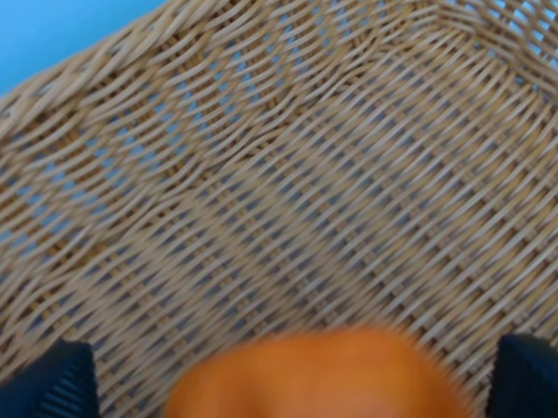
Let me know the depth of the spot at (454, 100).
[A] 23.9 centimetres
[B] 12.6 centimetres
[A]
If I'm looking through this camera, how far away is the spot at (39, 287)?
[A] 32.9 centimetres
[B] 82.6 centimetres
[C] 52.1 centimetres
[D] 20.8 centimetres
[D]
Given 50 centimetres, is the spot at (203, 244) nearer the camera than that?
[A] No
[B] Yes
[B]
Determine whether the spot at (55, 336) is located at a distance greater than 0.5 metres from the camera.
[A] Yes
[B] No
[B]
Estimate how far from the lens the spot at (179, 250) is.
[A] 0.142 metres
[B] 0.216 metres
[B]
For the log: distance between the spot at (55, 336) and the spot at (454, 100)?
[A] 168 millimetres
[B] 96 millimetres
[A]
